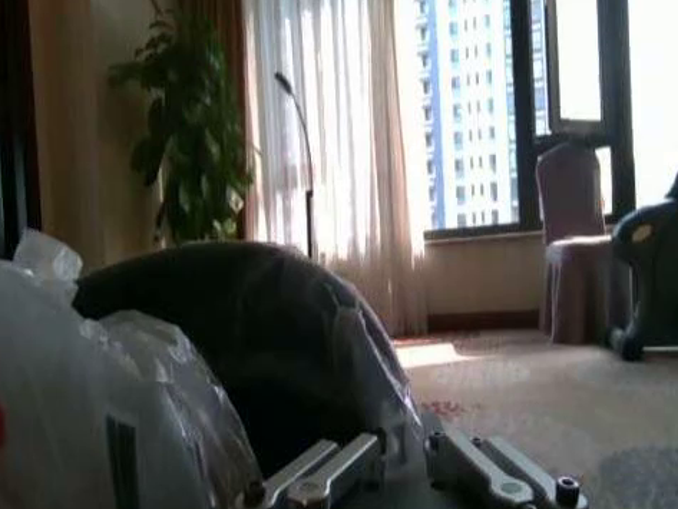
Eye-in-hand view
Prompt: Find the real distance, not the image one, between the point at column 297, row 73 and the point at column 101, row 112. [feet]
Response: 4.4 feet

Prompt: Which of the point at column 101, row 112 or the point at column 582, row 373 is the shorter distance from the camera?
Response: the point at column 582, row 373

Prompt: Which is closer to where the photo was taken from, the point at column 76, row 502 or the point at column 197, row 187?
Response: the point at column 76, row 502

Prompt: The point at column 297, row 73 is how far from the camera? [feet]
Response: 11.5 feet

Prompt: What distance separates the point at column 346, row 202 from the camera? [feet]
Response: 11.0 feet

